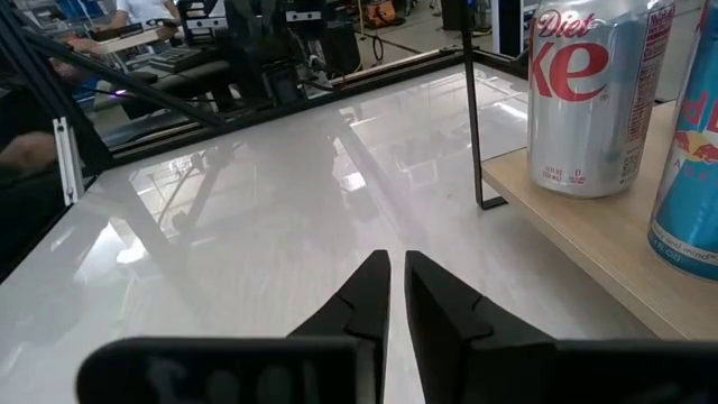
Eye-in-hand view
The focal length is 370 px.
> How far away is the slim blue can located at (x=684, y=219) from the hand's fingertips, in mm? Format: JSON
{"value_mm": 146}
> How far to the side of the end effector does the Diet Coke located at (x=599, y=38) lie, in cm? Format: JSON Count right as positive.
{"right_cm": 10.6}
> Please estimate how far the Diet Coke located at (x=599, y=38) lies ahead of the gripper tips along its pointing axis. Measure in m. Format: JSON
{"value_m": 0.100}
